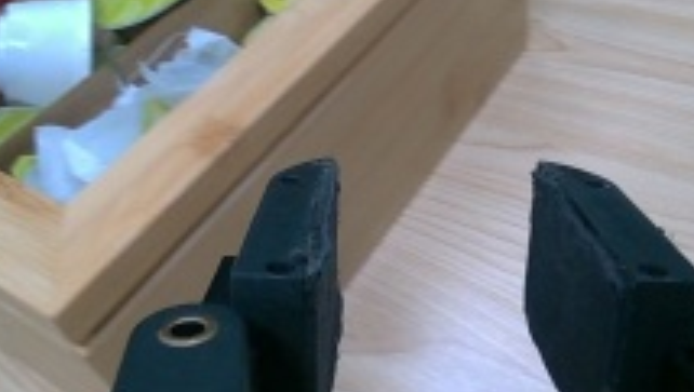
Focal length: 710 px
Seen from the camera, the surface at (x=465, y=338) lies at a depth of 224 mm.
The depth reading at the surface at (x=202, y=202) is 172 mm.
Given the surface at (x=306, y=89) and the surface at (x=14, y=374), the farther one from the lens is the surface at (x=14, y=374).
